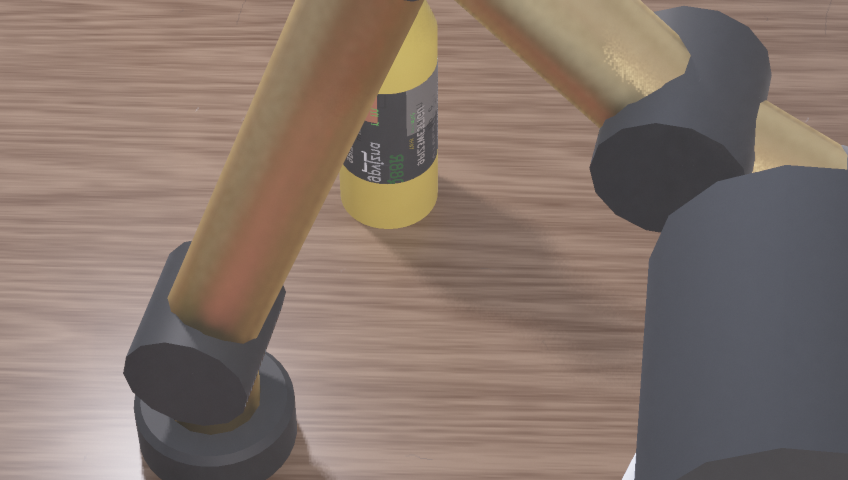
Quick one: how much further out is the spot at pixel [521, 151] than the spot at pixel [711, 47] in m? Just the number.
0.45
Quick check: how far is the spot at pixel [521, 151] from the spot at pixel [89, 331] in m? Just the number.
0.29
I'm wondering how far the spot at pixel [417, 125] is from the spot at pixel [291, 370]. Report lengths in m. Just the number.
0.16
